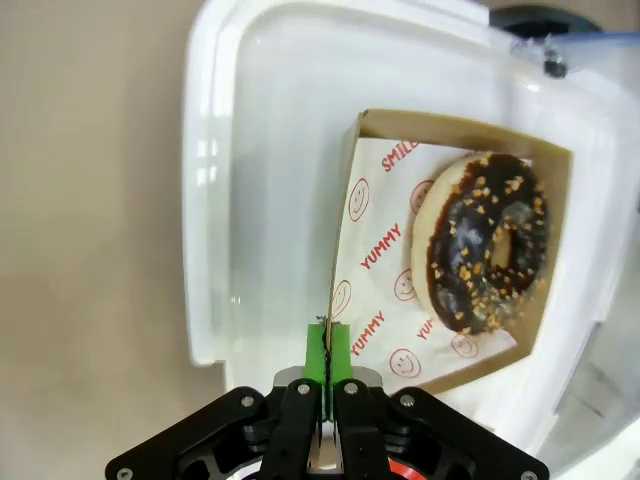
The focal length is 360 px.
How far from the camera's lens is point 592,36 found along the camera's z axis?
0.097 m

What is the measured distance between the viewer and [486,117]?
17.2cm

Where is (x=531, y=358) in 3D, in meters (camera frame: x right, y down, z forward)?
(0.172, 0.090, 0.251)

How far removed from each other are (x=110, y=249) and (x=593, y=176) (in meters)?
0.312

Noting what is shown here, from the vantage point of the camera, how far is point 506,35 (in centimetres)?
13.4

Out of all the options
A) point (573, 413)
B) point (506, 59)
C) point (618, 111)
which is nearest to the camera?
point (506, 59)

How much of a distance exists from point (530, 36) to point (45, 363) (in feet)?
1.024

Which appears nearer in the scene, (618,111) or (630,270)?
(618,111)

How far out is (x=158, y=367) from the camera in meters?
0.185

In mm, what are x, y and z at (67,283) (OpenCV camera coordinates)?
(-134, 19, 158)

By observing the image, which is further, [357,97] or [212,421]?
[357,97]

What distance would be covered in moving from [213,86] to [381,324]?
13.9cm

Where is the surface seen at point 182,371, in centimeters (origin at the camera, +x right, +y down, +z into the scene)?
(-7.9, 7.1, 18.9)

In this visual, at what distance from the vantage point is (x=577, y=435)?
24.8cm

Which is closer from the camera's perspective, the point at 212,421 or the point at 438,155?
the point at 212,421

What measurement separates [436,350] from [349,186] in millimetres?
110

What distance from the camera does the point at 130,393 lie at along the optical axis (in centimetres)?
18.7

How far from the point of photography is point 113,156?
0.476ft

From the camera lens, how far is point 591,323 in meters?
0.242

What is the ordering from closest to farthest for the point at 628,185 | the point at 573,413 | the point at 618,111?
the point at 618,111 < the point at 628,185 < the point at 573,413

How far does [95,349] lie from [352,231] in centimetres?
15.7

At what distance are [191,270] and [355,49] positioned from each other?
0.120 m

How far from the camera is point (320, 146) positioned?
0.159 metres
